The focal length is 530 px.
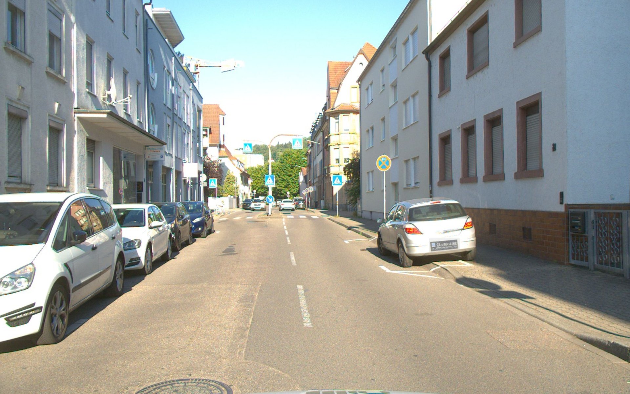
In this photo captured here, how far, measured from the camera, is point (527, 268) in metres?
10.9

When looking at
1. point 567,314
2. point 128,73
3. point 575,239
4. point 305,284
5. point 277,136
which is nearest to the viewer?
point 567,314

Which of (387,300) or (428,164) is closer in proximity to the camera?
(387,300)

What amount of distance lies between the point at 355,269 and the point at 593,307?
17.1ft

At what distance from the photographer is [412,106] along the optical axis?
24598mm

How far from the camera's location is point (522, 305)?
7.75 metres

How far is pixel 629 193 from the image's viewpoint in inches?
447

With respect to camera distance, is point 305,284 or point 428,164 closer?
point 305,284

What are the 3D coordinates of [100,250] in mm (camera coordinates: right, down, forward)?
(-3085, 756, 7444)

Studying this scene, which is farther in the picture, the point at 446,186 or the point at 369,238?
the point at 369,238

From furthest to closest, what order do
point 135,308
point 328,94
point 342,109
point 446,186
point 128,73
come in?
point 328,94, point 342,109, point 128,73, point 446,186, point 135,308

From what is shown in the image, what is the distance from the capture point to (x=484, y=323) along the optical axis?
6.68 metres

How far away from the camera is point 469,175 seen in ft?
56.7

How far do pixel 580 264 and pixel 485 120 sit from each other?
19.0ft

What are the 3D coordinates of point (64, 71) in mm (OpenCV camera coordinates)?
(-7942, -3614, 16429)

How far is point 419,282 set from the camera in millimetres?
9975

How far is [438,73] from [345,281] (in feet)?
40.7

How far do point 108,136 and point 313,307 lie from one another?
15644 millimetres

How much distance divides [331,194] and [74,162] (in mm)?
47699

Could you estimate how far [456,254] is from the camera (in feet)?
44.4

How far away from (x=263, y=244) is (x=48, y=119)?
24.4ft

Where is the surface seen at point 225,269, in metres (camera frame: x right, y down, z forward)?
(-2.10, 1.59, 11.71)

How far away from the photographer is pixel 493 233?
15.0 metres
